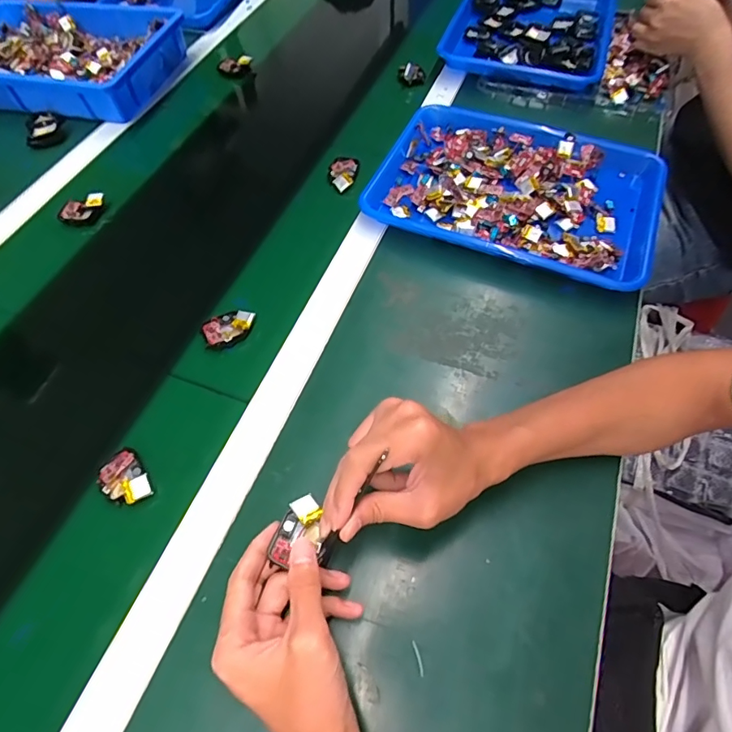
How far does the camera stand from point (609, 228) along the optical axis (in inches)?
22.15

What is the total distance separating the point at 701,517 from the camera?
2.262 feet

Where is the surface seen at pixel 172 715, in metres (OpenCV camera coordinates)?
(-0.135, 0.244, 0.334)

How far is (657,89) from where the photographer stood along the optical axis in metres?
0.719

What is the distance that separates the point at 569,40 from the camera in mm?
761

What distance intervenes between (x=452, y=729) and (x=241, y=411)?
12.09 inches

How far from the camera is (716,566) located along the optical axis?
69.1 cm

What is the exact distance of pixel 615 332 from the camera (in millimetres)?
492

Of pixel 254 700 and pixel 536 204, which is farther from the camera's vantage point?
pixel 536 204

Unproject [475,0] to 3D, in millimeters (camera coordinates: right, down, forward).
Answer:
(186, -623, 817)

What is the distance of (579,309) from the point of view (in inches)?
20.29

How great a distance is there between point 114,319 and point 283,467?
979 millimetres

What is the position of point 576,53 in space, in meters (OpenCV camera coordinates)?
(0.318, -0.471, 0.723)

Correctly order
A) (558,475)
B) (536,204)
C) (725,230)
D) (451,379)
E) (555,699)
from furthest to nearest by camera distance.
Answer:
(725,230)
(536,204)
(451,379)
(558,475)
(555,699)

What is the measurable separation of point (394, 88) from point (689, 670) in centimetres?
82.0

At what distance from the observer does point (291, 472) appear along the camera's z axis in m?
0.427

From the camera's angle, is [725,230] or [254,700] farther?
[725,230]

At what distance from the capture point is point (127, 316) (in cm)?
123.7

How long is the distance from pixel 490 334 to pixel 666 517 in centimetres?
46.1

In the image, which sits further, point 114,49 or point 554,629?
point 114,49

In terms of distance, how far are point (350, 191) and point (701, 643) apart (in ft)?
1.946

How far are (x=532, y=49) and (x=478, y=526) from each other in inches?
28.19

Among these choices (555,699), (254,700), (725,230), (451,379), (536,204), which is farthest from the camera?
(725,230)
